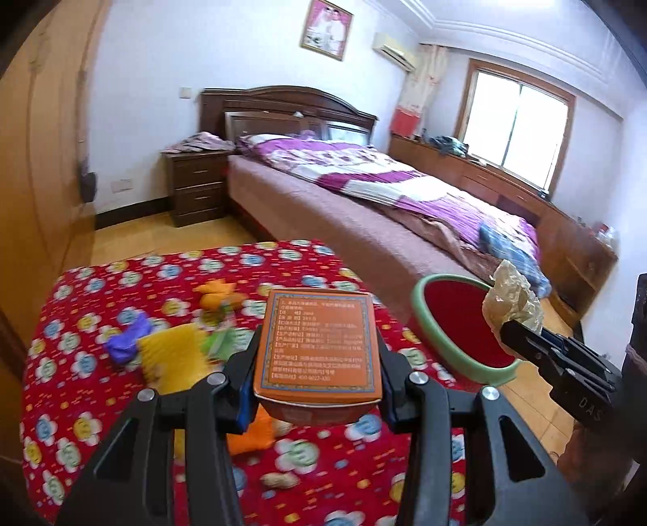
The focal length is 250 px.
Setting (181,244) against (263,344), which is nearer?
(263,344)

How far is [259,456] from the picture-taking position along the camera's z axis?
172 mm

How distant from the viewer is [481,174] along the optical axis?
7.694 ft

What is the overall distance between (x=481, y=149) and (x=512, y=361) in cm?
345.5

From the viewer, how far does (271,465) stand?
0.545 feet

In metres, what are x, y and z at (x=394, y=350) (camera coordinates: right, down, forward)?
(0.096, 0.107, 0.301)

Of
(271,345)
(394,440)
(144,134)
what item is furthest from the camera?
(144,134)

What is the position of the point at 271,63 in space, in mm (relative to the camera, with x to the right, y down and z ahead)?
(-416, -1733, 1549)

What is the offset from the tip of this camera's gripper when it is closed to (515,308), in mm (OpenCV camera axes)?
(139, -6, 5)

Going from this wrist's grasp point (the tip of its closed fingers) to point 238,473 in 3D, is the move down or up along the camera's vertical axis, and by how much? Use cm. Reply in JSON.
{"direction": "down", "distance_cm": 14.5}

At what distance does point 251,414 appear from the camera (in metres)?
0.070

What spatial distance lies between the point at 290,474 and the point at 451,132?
3.762 metres

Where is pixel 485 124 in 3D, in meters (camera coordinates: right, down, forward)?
(2.252, -1.957, 2.416)

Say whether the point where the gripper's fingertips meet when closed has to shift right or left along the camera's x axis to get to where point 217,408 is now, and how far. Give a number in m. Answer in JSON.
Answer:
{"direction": "left", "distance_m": 0.031}

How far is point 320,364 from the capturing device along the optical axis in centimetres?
7.9

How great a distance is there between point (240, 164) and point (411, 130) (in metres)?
2.573

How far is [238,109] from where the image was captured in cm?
161.5

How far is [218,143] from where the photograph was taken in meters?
1.497

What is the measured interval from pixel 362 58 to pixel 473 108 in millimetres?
1730

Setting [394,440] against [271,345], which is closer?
[271,345]

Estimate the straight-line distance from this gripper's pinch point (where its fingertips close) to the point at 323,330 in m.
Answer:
0.043

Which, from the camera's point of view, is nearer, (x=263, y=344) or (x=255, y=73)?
(x=263, y=344)

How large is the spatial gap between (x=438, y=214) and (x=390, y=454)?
0.919 meters

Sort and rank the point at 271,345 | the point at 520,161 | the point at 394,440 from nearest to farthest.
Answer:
1. the point at 271,345
2. the point at 394,440
3. the point at 520,161

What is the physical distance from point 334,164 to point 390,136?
2.000 meters

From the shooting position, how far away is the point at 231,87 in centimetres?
149.0

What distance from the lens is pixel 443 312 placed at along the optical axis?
480 millimetres
